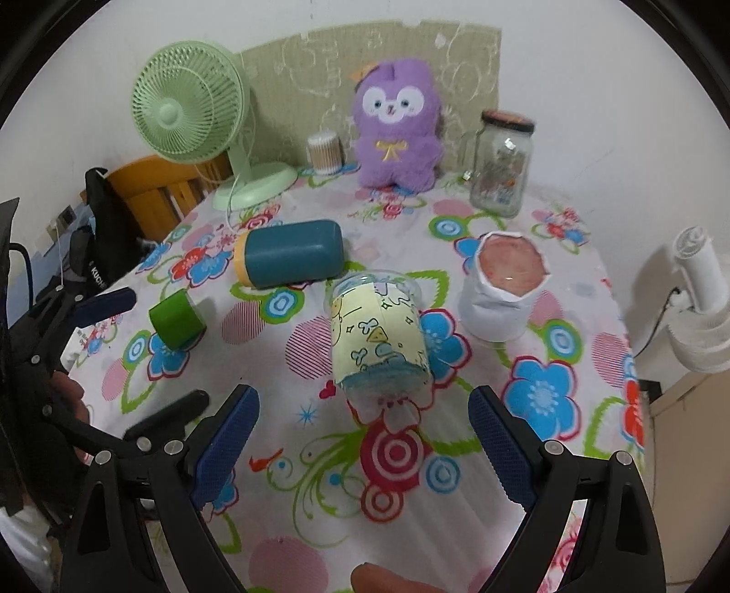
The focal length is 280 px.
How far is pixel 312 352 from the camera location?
239mm

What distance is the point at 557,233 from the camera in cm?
31.8

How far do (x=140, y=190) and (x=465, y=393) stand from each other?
100.1cm

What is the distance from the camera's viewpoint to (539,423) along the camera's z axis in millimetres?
176

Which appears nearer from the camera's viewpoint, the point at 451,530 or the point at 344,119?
the point at 451,530

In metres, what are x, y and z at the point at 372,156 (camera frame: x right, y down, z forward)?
(0.014, -0.232, 0.373)

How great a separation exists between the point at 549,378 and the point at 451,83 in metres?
0.445

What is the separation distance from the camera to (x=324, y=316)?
0.871 ft

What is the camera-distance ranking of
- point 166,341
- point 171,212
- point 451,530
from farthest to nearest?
point 171,212, point 166,341, point 451,530

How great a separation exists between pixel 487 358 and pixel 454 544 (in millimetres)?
151

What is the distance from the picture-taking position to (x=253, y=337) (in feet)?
0.846

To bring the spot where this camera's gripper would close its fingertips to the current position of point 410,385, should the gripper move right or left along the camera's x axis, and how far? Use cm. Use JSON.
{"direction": "right", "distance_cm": 3.2}

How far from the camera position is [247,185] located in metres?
0.448

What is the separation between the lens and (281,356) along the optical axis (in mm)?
241

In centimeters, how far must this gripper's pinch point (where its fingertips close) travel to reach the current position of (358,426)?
8.3

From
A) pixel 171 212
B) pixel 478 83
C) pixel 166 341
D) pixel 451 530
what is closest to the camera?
pixel 451 530

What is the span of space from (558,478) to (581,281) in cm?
30.3

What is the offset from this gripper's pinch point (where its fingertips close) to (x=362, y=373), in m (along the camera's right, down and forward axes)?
(-0.001, 0.000, 0.034)

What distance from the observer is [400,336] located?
169 millimetres

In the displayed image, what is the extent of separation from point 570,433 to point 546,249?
233mm

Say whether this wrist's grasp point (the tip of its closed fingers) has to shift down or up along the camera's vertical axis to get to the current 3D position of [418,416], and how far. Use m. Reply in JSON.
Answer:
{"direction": "down", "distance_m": 0.041}

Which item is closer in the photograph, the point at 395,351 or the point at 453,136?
the point at 395,351

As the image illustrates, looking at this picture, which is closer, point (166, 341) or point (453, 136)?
point (166, 341)

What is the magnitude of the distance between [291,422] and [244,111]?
1.306ft

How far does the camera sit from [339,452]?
18.5cm

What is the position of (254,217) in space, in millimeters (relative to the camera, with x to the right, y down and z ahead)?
(-175, -152, 410)

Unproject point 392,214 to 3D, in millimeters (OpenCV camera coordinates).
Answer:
(40, -133, 365)
